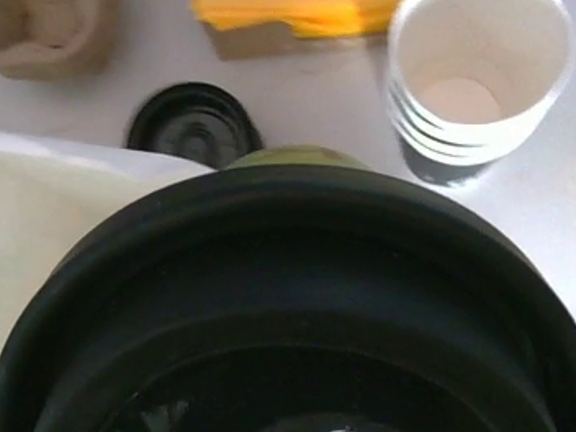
Q1. For this photo, is the spot at (13,64) or the spot at (369,280) closer to the camera?
a) the spot at (13,64)
b) the spot at (369,280)
A1. b)

Q2. How far off is the takeout coffee at (293,380) from whoever took this picture?
a) 3.6 cm
b) 7.0 cm
A2. b)

Q3. What's the distance from my viewpoint to the spot at (549,90)?
a) 20.4 cm
b) 31.7 cm
A3. b)

